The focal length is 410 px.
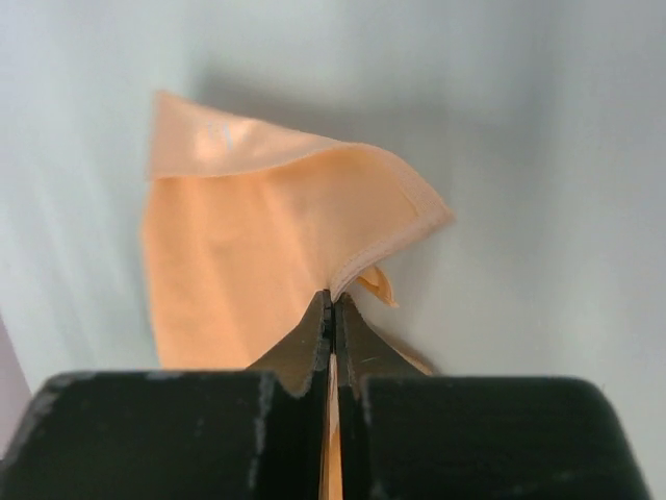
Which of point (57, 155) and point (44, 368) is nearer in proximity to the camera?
point (57, 155)

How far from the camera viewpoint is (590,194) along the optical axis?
0.178m

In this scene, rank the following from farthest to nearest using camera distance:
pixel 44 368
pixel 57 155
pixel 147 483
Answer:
pixel 44 368 → pixel 57 155 → pixel 147 483

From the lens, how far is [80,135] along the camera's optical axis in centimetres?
38.6

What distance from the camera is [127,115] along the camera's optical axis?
1.111 ft

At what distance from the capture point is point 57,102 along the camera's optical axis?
0.392 meters

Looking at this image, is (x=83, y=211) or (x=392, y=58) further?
(x=83, y=211)

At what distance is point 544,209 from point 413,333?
0.340 feet

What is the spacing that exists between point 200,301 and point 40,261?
0.388 meters

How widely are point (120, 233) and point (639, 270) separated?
41.1cm

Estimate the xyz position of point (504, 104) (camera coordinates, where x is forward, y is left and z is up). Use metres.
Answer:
(0.187, -0.077, 0.068)

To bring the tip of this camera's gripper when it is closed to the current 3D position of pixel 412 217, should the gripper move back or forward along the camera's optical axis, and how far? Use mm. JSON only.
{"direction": "forward", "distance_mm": 60}

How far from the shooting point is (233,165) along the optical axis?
9.09 inches

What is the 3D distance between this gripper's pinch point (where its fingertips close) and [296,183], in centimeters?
9.3

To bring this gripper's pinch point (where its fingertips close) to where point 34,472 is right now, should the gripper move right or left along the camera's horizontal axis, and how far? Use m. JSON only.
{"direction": "left", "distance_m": 0.021}

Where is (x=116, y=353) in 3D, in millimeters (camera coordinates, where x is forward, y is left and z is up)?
(477, 262, -119)

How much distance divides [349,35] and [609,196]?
15.0 centimetres

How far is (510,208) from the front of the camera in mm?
198

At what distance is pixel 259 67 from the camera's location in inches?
9.97

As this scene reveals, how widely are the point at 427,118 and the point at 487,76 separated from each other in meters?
0.034

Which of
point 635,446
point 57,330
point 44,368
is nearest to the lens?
point 635,446

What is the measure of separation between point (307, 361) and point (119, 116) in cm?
34.8

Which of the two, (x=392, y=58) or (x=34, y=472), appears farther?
(x=392, y=58)

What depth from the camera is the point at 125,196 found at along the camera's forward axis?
1.227 feet

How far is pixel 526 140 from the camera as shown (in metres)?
0.186

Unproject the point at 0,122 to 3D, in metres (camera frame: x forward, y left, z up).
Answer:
(0.469, 0.393, 0.152)

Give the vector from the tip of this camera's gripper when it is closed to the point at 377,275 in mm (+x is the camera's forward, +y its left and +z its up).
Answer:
(95, -25, 3)
